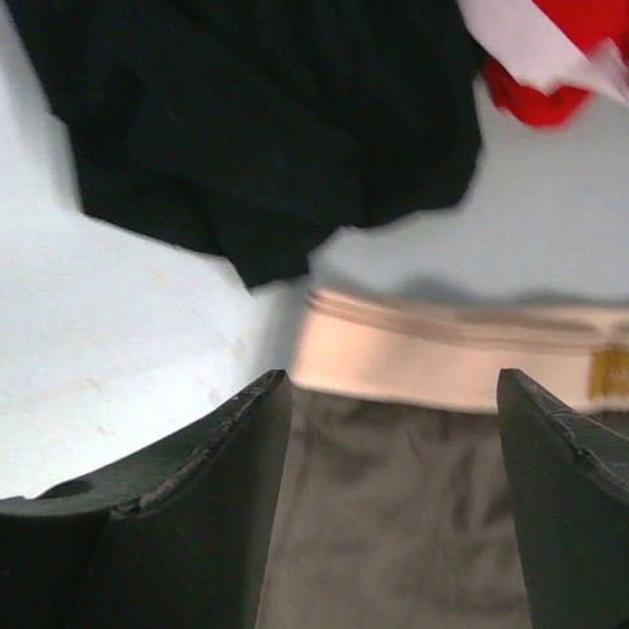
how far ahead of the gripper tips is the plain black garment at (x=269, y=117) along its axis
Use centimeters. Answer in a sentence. Counting only the direction the gripper points, the plain black garment at (x=269, y=117) is ahead of the jaw tips by 6.9 centimeters.
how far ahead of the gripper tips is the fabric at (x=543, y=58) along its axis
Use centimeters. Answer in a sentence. Counting only the direction the gripper points, the fabric at (x=543, y=58) is ahead of the jaw tips by 9.0 centimeters.
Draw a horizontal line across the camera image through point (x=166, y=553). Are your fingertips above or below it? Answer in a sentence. In the camera image, the fingertips are above point (x=166, y=553).
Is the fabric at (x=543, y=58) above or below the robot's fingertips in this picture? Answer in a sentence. In the picture, the fabric at (x=543, y=58) is above the robot's fingertips.
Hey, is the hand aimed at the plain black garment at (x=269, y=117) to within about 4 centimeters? Nope.
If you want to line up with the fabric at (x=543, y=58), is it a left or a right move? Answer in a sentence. In this image, the fabric at (x=543, y=58) sits on the gripper's right.
